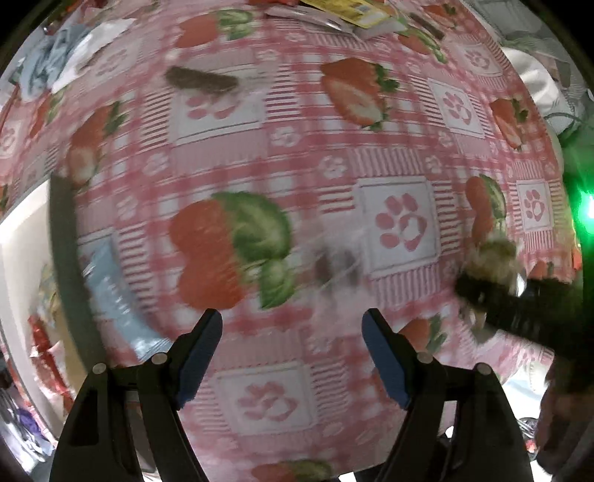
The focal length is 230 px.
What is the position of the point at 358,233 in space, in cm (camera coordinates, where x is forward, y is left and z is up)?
(18.2, -5.4, 1.6)

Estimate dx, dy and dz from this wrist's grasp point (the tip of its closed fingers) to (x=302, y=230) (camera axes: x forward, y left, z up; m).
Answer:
(0.046, -0.008, 0.052)

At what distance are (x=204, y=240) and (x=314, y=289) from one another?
0.308 feet

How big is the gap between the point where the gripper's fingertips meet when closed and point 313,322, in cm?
5.6

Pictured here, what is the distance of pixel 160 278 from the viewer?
0.17m

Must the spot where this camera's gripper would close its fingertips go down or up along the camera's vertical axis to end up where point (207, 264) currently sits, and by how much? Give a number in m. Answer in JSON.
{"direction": "up", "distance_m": 0.025}

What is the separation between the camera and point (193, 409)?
167mm

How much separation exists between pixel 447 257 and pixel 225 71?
28.9 centimetres

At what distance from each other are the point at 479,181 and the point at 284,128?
23.5cm

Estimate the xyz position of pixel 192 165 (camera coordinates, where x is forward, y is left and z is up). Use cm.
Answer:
(16.6, 8.3, 7.2)

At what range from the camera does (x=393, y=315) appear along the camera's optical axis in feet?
0.61

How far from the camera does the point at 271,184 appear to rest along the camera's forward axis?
174 mm

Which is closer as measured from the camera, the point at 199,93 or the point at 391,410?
the point at 199,93

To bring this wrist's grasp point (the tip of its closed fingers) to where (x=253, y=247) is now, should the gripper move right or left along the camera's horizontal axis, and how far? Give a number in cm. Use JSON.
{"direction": "left", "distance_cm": 3.0}

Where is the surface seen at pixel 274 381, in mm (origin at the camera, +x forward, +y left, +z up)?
(176, 16, -113)

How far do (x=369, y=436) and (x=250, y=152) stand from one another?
31.8 centimetres

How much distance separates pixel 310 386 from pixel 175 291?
0.14 m

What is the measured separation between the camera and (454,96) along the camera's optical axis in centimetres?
19.4

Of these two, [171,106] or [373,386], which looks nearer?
[171,106]

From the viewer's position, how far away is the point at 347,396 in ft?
0.60

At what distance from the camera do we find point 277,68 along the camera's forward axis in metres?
0.17

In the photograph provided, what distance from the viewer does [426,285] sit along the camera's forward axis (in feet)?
0.62

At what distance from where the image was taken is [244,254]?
172 mm

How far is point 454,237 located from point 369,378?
16.6 cm
